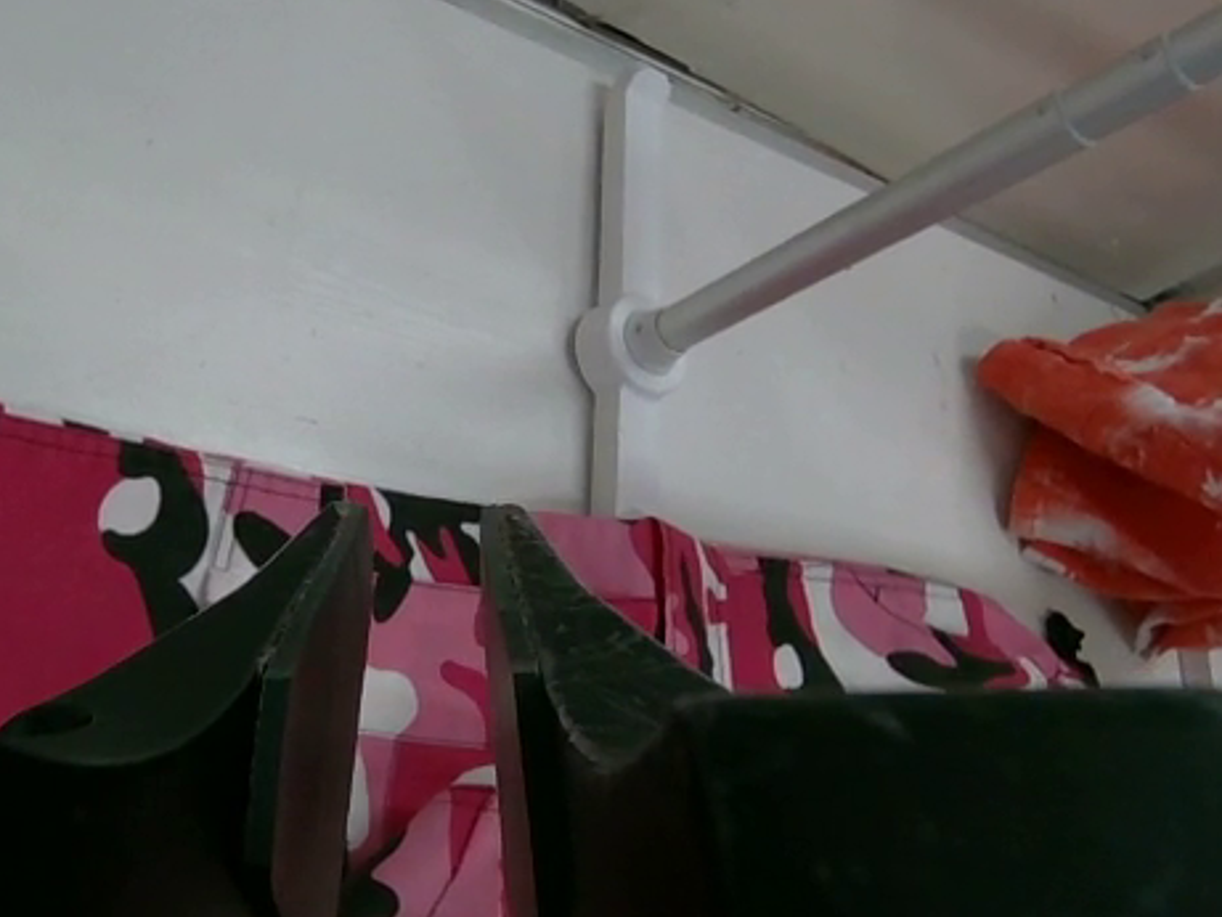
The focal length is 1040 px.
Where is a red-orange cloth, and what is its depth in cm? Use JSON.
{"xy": [1157, 496], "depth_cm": 63.2}
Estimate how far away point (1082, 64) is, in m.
0.67
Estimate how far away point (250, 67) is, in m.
0.51
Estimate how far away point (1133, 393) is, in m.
0.62
